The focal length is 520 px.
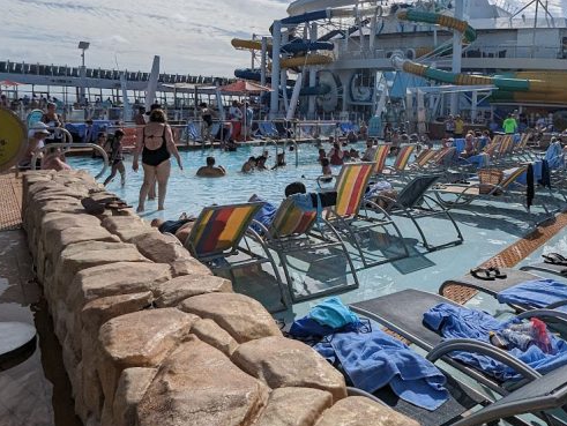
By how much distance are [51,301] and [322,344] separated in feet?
5.90

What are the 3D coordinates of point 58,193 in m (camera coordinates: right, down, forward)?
(-1.84, -0.21, 4.69)

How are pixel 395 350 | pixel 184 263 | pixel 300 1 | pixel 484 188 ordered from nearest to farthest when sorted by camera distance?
1. pixel 395 350
2. pixel 184 263
3. pixel 484 188
4. pixel 300 1

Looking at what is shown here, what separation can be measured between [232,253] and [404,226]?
2.65m

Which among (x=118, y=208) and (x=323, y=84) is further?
(x=323, y=84)

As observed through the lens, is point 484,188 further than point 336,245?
Yes

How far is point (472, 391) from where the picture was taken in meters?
2.23

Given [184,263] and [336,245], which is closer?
[184,263]

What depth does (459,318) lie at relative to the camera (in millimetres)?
2721

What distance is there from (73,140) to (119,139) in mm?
6769

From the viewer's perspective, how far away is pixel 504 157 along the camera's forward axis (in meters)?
11.5

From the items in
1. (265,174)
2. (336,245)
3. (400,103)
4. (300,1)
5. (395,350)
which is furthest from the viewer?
(300,1)

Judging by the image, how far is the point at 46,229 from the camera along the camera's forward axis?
361 centimetres

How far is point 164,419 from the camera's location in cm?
148

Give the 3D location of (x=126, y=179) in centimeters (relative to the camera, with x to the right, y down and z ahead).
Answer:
(-306, -77, 1102)

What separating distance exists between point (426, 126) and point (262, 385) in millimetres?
21174

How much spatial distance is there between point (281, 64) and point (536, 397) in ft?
124

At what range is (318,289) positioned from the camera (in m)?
4.28

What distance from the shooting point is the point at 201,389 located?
1.58 metres

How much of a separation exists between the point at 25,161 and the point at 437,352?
1074 cm

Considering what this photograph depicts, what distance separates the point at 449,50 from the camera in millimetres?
32350

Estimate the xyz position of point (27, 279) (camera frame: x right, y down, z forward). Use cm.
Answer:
(-182, 44, 425)

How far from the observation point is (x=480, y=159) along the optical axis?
942cm
